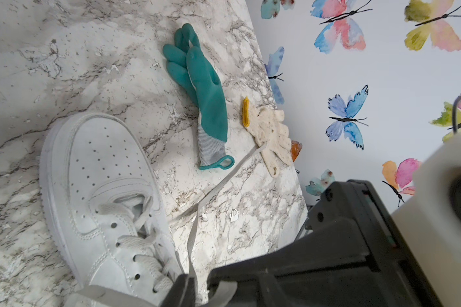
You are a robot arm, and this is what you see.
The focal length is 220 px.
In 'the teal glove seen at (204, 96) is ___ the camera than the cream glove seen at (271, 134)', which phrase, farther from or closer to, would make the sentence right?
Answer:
Closer to
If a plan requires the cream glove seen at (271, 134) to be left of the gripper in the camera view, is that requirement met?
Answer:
No
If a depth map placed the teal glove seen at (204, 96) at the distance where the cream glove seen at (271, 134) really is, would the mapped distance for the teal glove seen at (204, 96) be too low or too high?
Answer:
Too high
